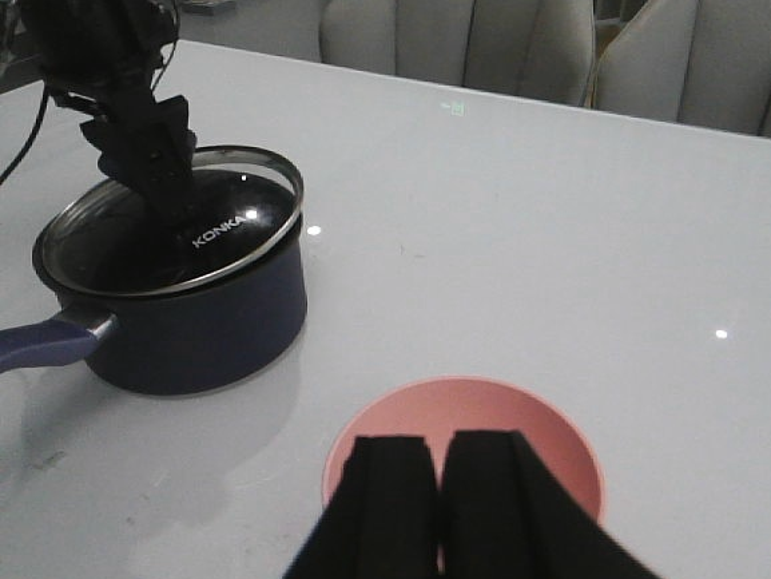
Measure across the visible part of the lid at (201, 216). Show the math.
True span ≈ 16.9 cm
Edge pixels: (46, 270), (300, 182)
Apparent span = √((300 − 46)² + (270 − 182)²) = 269 px
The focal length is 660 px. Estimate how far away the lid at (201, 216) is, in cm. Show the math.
Distance = focal length × true span ÷ apparent span = 660 × 16.9 ÷ 269 = 41.5 cm
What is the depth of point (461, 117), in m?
0.835
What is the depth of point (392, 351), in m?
0.474
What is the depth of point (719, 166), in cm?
71.4
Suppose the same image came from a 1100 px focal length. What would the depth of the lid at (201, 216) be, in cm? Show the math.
Distance = focal length × true span ÷ apparent span = 1100 × 16.9 ÷ 269 = 69.1 cm
